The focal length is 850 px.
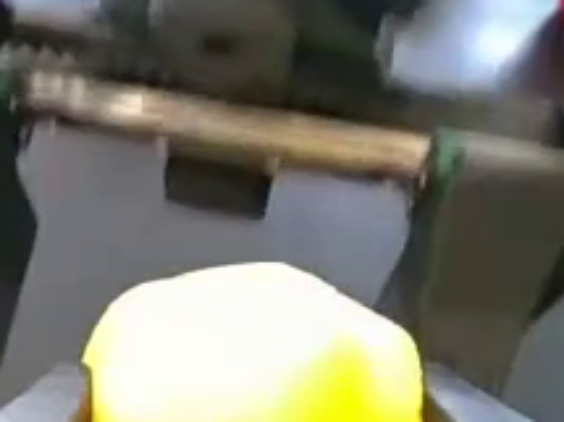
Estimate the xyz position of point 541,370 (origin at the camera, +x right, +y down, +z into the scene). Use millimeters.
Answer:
(99, 62, 340)

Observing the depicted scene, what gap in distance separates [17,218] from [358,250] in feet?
0.715

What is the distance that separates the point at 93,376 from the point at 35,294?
21.7 centimetres

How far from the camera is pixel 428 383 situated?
0.100 m

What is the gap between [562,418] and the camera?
33.0cm

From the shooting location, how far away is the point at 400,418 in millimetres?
94

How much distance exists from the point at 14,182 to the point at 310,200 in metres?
0.223

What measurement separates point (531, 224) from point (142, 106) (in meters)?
0.067

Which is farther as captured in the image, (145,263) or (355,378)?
(145,263)

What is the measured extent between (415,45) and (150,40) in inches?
12.64

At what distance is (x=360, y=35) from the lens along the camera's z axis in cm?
14.8

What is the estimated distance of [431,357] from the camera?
14.5 centimetres

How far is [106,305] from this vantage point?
30.8 cm

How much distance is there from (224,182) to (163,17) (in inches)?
1.53

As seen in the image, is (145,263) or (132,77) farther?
(145,263)

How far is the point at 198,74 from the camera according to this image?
0.143m

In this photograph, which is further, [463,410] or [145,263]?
[145,263]

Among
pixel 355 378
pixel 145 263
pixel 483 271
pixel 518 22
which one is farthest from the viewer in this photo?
pixel 518 22

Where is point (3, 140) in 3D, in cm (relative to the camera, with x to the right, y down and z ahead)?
(-4.9, -1.2, 14.5)

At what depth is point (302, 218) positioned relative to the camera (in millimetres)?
357

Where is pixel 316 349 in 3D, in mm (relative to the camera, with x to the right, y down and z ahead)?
(3, 15, 90)

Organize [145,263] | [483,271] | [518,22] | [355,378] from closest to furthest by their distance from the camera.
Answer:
1. [355,378]
2. [483,271]
3. [145,263]
4. [518,22]

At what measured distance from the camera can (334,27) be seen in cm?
14.5
